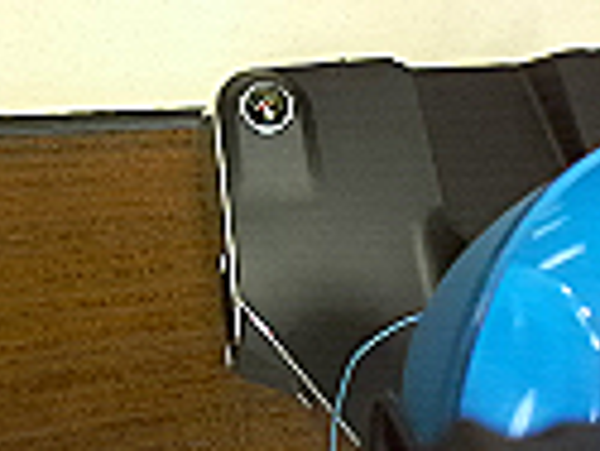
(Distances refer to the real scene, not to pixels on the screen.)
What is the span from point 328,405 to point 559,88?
453mm

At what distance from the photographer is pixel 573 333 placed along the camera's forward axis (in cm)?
17.2

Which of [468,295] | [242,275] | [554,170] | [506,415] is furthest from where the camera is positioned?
[554,170]

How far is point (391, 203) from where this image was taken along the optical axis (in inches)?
17.58

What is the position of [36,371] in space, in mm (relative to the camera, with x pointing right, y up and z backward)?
(-376, -210, -641)

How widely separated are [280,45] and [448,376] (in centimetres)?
77.0

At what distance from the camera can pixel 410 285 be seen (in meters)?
0.425

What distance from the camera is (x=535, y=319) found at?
0.171m

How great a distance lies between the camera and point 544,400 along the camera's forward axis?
0.168 m

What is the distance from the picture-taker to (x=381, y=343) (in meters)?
0.401

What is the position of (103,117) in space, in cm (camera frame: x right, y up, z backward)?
(-31.7, 17.5, -72.1)

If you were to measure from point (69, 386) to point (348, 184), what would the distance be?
20.08 inches

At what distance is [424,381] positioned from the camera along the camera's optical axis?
0.395 feet

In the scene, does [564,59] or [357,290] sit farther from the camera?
[564,59]

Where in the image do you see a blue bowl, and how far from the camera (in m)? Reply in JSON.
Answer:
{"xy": [592, 299], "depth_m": 0.170}

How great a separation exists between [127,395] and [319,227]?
16.96 inches

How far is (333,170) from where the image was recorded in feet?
1.486

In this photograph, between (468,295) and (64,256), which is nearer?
(468,295)
